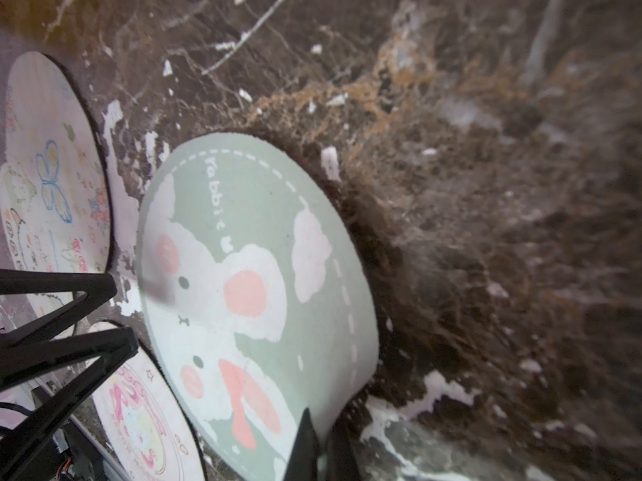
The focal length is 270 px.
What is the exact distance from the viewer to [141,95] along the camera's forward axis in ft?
0.457

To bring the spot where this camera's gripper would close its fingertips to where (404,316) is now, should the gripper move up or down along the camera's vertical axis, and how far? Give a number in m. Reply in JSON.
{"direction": "up", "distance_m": 0.027}

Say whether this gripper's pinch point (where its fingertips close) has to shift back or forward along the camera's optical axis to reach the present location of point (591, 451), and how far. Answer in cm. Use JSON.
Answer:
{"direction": "back", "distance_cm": 2.2}

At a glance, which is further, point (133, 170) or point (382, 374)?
point (133, 170)

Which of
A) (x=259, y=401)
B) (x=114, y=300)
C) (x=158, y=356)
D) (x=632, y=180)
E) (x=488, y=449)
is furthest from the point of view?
(x=114, y=300)

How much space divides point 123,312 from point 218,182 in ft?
0.512

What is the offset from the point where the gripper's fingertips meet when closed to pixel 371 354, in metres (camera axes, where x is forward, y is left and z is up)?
(0.002, -0.019, 0.012)

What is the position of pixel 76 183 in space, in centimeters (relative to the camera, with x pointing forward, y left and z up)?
(19.3, 17.7, 3.9)

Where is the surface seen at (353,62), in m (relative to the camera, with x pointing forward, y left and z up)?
(0.084, -0.010, 0.051)

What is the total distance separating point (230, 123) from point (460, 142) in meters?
0.088

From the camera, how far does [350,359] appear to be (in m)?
0.098

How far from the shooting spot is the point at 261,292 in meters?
0.115

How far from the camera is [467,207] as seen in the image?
7.6 centimetres

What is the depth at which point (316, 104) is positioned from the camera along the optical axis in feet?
0.303

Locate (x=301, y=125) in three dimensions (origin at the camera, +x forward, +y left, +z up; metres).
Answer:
(0.097, 0.007, 0.039)

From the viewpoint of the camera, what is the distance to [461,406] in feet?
0.289

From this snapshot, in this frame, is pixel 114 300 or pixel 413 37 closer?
pixel 413 37

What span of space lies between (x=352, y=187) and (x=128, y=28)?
14.1cm

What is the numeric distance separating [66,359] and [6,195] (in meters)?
0.298

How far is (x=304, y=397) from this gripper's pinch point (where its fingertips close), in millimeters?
21

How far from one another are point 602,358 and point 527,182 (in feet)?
0.148

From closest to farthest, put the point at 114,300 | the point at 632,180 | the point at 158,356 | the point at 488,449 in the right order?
the point at 632,180 < the point at 488,449 < the point at 158,356 < the point at 114,300

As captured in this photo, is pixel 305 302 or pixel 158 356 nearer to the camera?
pixel 305 302

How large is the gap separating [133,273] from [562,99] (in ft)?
0.739

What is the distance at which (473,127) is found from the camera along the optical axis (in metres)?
0.072

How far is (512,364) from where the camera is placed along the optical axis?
0.257 feet

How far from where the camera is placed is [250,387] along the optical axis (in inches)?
5.21
